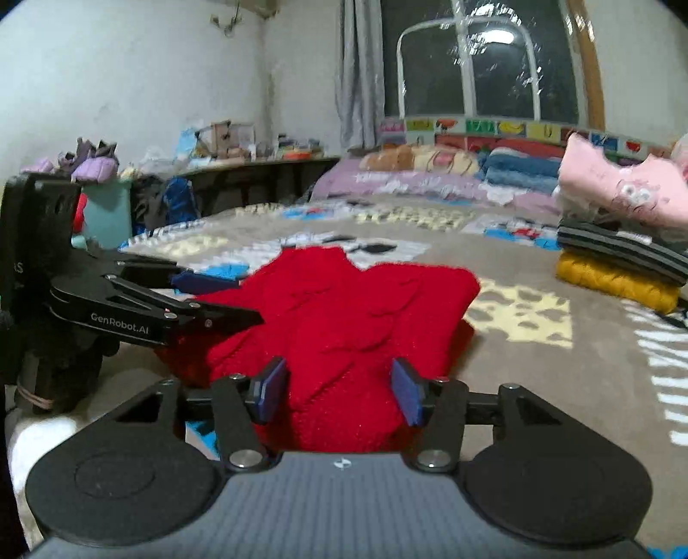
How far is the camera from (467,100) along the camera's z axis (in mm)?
1443

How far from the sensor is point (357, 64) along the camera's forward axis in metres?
1.567

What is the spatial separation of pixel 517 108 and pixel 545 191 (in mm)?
683

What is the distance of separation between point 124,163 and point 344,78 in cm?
137.3

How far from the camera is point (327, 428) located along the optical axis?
0.355 ft

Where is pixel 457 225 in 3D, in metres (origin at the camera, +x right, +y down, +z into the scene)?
(0.272, -0.148, 0.698)

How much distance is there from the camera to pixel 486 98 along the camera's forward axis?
137.8 centimetres

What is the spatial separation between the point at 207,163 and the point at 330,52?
46.43 inches

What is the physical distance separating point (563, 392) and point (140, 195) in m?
1.549

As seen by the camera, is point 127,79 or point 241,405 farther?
point 127,79

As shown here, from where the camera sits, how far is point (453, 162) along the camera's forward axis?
1.243 metres

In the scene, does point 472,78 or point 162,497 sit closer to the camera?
point 162,497

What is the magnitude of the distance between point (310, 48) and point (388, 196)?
144.7cm

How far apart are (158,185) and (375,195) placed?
100.2cm

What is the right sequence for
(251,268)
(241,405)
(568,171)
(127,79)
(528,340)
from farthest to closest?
1. (127,79)
2. (251,268)
3. (568,171)
4. (528,340)
5. (241,405)

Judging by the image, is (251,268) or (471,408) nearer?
(471,408)

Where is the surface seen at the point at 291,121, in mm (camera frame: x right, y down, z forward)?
(-361, -1239, 2105)

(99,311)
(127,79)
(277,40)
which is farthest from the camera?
(277,40)

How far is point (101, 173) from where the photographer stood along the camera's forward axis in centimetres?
93.0

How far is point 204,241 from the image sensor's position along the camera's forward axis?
0.656 meters

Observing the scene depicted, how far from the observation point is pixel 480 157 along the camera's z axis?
1.211 meters

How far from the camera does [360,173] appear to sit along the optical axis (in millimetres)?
1480

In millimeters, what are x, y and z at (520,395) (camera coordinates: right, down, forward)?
(52, 30, 78)
